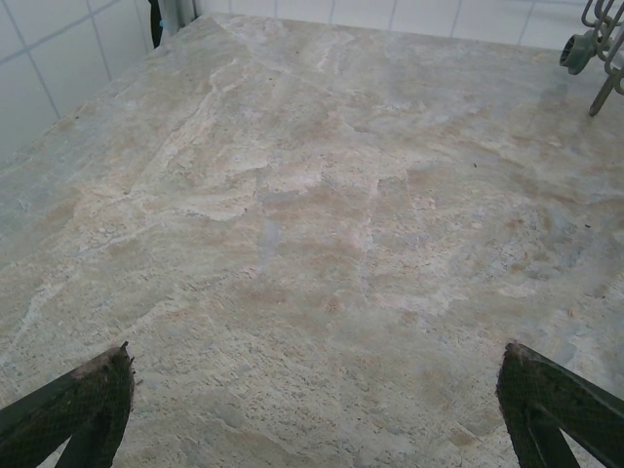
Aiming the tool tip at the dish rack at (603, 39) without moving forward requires 25 centimeters to the right and 7 centimeters up.
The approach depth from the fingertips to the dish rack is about 30 centimeters.
